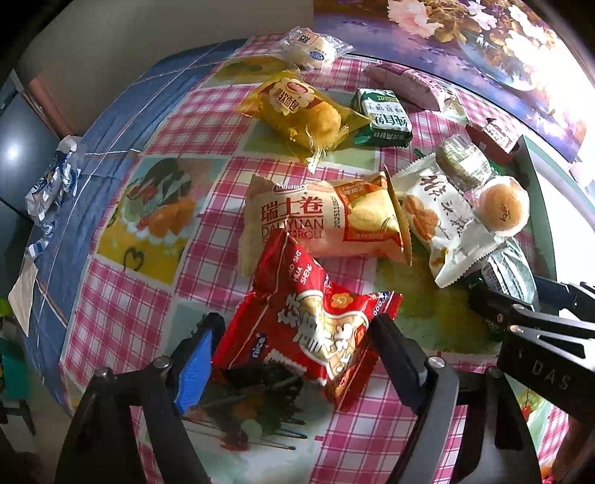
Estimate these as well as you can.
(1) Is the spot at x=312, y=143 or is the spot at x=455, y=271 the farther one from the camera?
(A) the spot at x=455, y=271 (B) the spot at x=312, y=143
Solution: B
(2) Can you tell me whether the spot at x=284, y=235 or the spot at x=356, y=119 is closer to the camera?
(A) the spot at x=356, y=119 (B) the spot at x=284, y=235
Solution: B
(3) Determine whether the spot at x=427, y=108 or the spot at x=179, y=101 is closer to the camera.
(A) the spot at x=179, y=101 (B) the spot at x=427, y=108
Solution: B
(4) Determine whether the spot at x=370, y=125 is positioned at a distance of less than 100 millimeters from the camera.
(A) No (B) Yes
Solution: A
